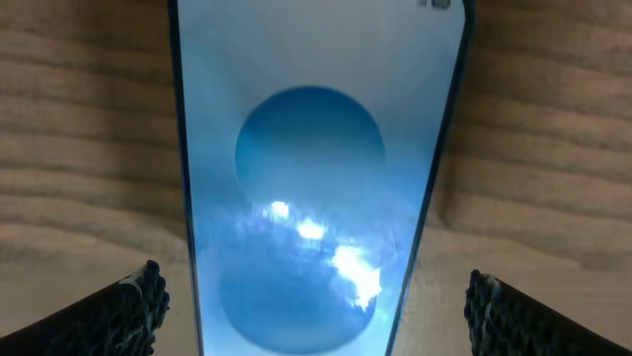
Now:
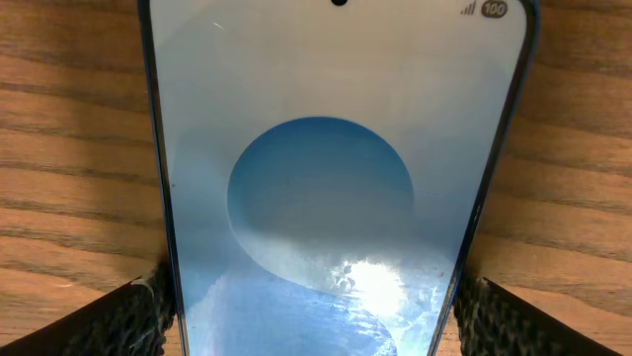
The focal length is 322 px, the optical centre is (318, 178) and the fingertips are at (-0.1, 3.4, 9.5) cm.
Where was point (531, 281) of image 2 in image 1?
[485, 229]
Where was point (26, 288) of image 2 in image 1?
[54, 244]
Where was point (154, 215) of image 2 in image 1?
[173, 174]
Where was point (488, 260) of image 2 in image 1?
[449, 212]
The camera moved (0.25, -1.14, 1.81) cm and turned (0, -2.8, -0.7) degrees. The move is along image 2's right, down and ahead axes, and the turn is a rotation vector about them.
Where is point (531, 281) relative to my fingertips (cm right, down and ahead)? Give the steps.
Same point in image 1: (485, 229)
Lens distortion: small
Without the rotation = (485, 229) rotated by (0, 2.8, 0.7) degrees = (505, 233)
Disparity in y = 233 - 281 = -48 px
Pixels from centre = 233 - 178 = 55 px
Depth = (focal length × move down - pixels from centre × move ahead) / disparity = (322 × (-1.14) - 55 × 1.81) / (-48) = (-367.08 - 99.55) / (-48) = -466.63 / (-48) = 9.7 cm
Right of the camera = (x - centre x) × depth / focal length = (531 - 318) × 9.7 / 322 = 6.4 cm
Down from the camera = (y - centre y) × depth / focal length = (281 - 178) × 9.7 / 322 = 3.1 cm
Offset = (right, down, depth) - fingertips = (6.4, 3.1, 9.7) - (-0.1, 3.4, 9.5) = (6.5, -0.3, 0.2) cm
Between the fingers? no
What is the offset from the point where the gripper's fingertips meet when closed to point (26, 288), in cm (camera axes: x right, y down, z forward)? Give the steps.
Same point in image 1: (54, 244)
Lens distortion: small
Without the rotation = (54, 244) rotated by (0, 2.8, 0.7) degrees = (79, 239)
Disparity in x = 79 - 26 = 53 px
Pixels from centre = 79 - 318 = -239 px
Depth = (focal length × move right - pixels from centre × move ahead) / disparity = (322 × 0.25 - (-239) × 1.81) / 53 = (80.5 - (-432.59)) / 53 = 513.09 / 53 = 9.7 cm
Right of the camera = (x - centre x) × depth / focal length = (26 - 318) × 9.7 / 322 = -8.8 cm
Down from the camera = (y - centre y) × depth / focal length = (288 - 178) × 9.7 / 322 = 3.3 cm
Offset = (right, down, depth) - fingertips = (-8.8, 3.3, 9.7) - (-0.1, 3.4, 9.5) = (-8.7, -0.1, 0.2) cm
Between the fingers? no
